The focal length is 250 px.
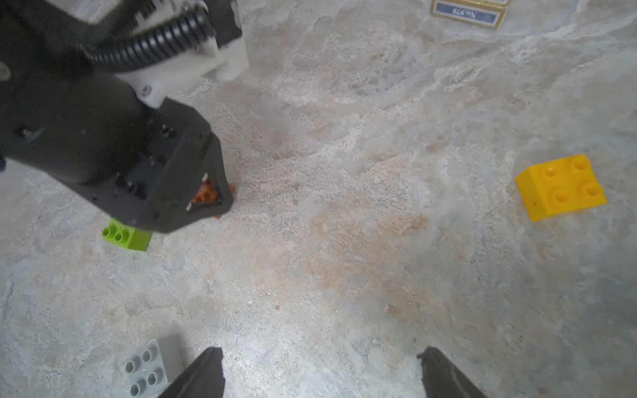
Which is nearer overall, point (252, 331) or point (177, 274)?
point (252, 331)

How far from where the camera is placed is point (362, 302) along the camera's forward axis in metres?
0.184

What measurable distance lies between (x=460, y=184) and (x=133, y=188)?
0.216 metres

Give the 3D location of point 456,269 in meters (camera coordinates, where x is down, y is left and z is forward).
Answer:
(0.047, -0.098, 0.175)

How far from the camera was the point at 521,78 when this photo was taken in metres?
0.207

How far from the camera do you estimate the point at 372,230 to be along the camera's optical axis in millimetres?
198

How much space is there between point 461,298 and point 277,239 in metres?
0.145

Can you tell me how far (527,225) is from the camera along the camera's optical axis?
174 millimetres

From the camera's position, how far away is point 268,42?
0.938 feet

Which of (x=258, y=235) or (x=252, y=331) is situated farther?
(x=258, y=235)

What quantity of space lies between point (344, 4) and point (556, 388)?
0.343 m

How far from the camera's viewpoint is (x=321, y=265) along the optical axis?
0.199m

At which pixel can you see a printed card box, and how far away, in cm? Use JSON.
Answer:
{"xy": [473, 0], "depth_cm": 21.4}

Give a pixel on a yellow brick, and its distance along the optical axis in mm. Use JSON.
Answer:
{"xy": [561, 187], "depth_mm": 159}

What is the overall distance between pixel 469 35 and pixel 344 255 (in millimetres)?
211

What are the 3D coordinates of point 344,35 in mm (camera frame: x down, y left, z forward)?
(-152, -26, 263)

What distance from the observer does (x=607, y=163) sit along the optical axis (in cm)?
17.5

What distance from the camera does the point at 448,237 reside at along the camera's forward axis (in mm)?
183

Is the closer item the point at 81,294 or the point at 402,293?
the point at 402,293
